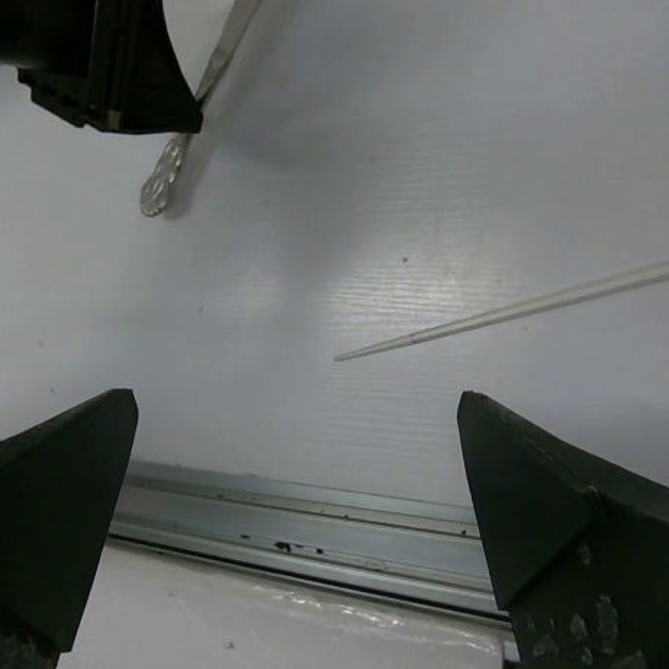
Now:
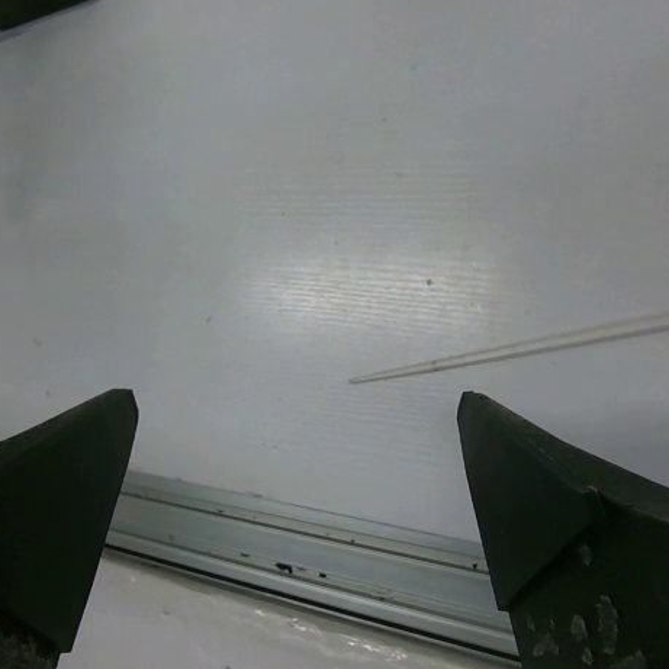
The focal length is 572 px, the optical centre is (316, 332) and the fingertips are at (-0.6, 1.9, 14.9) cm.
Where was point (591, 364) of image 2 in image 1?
[562, 327]
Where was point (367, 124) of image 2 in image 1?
[340, 114]
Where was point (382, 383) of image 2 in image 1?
[365, 359]
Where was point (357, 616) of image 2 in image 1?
[354, 588]
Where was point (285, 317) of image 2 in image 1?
[272, 301]
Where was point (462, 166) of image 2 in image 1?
[431, 147]
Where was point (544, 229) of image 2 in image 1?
[511, 202]
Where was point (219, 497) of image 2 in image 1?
[218, 480]
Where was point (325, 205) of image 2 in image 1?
[305, 193]
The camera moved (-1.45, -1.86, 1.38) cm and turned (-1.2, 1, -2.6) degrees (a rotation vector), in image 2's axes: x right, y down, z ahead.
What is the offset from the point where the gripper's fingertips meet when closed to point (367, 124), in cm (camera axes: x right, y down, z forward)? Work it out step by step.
Same point in image 1: (340, 114)
Lens distortion: small
Corrected for the turn = (340, 114) rotated by (1.2, -1, 2.6) degrees = (340, 101)
Disparity in x = 340 - 367 = -27 px
Pixels from centre = 340 - 316 = 24 px
Depth = (focal length * move right - pixels from centre * move ahead) / disparity = (572 * (-1.45) - 24 * 1.38) / (-27) = (-829.4 - 33.12) / (-27) = -862.52 / (-27) = 31.9 cm
Right of the camera = (x - centre x) * depth / focal length = (367 - 316) * 31.9 / 572 = 2.8 cm
Down from the camera = (y - centre y) * depth / focal length = (124 - 332) * 31.9 / 572 = -11.6 cm
From the fingertips = (right, down, depth) - fingertips = (2.8, -11.6, 31.9) - (-0.6, 1.9, 14.9) = (3.4, -13.5, 17.0) cm
Between the fingers? no
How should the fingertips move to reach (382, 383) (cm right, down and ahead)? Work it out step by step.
Same point in image 1: (365, 359)
Lens distortion: small
Corrected for the turn = (365, 359) rotated by (1.2, -1, 2.6) degrees = (354, 349)
Disparity in y = 349 - 383 = -34 px
Pixels from centre = 349 - 332 = 17 px
Depth = (focal length * move down - pixels from centre * move ahead) / disparity = (572 * (-1.86) - 17 * 1.38) / (-34) = (-1063.92 - 23.46) / (-34) = -1087.38 / (-34) = 32.0 cm
Right of the camera = (x - centre x) * depth / focal length = (382 - 316) * 32.0 / 572 = 3.7 cm
Down from the camera = (y - centre y) * depth / focal length = (383 - 332) * 32.0 / 572 = 2.9 cm
From the fingertips = (right, down, depth) - fingertips = (3.7, 2.9, 32.0) - (-0.6, 1.9, 14.9) = (4.3, 1.0, 17.1) cm
Between the fingers? no
